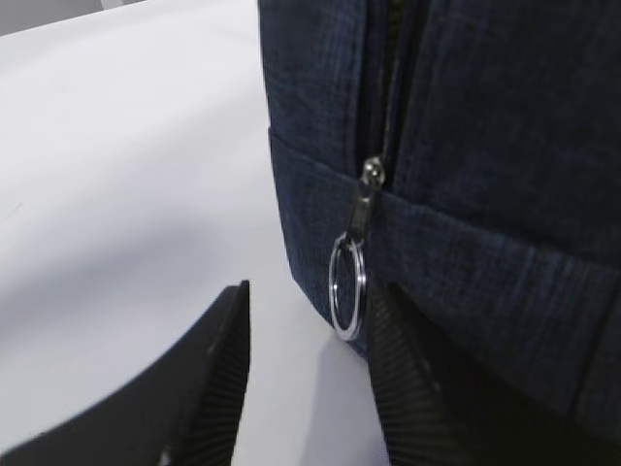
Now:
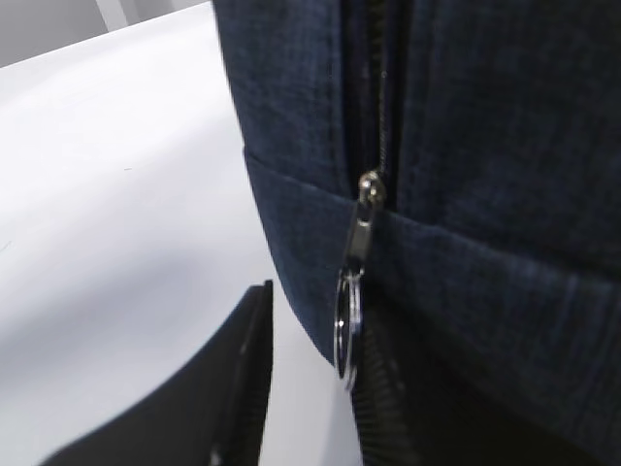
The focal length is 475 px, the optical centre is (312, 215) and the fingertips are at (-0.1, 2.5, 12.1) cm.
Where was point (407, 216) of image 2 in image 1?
[400, 196]
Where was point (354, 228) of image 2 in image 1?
[355, 204]
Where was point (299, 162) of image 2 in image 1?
[315, 143]
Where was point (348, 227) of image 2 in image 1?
[350, 203]
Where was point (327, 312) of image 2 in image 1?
[325, 276]
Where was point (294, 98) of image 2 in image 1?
[318, 89]
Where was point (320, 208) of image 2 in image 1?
[329, 184]
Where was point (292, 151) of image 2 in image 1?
[311, 134]
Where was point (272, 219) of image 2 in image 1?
[286, 192]
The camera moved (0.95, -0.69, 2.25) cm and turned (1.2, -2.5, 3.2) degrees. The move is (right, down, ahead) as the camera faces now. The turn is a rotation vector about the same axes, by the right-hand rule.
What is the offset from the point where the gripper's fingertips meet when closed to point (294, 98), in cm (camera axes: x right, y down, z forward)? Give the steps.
Match in image 1: (318, 89)
Lens distortion: small
With the camera's turn undone = (318, 89) rotated by (-1.2, 2.5, -3.2) degrees = (332, 99)
Shift in x = 332 - 294 = 38 px
Pixels from centre = 332 - 312 = 20 px
Depth = (focal length × move right - pixels from centre × move ahead) / shift = (475 × 0.95 - 20 × 2.25) / 38 = (451.25 - 45) / 38 = 406.25 / 38 = 10.7 cm
Right of the camera = (x - centre x) × depth / focal length = (294 - 312) × 10.7 / 475 = -0.4 cm
Down from the camera = (y - centre y) × depth / focal length = (98 - 215) × 10.7 / 475 = -2.6 cm
From the fingertips = (right, down, depth) - fingertips = (-0.4, -2.6, 10.7) - (-0.1, 2.5, 12.1) = (-0.3, -5.1, -1.4) cm
Between the fingers? no
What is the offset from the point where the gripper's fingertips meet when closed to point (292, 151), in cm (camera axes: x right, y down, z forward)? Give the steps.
Match in image 1: (311, 134)
Lens distortion: small
With the camera's turn undone = (311, 134) rotated by (-1.2, 2.5, -3.2) degrees = (327, 144)
Shift in x = 327 - 292 = 35 px
Pixels from centre = 327 - 312 = 15 px
Depth = (focal length × move right - pixels from centre × move ahead) / shift = (475 × 0.95 - 15 × 2.25) / 35 = (451.25 - 33.75) / 35 = 417.5 / 35 = 11.9 cm
Right of the camera = (x - centre x) × depth / focal length = (292 - 312) × 11.9 / 475 = -0.5 cm
Down from the camera = (y - centre y) × depth / focal length = (151 - 215) × 11.9 / 475 = -1.6 cm
From the fingertips = (right, down, depth) - fingertips = (-0.5, -1.6, 11.9) - (-0.1, 2.5, 12.1) = (-0.4, -4.1, -0.2) cm
Between the fingers? no
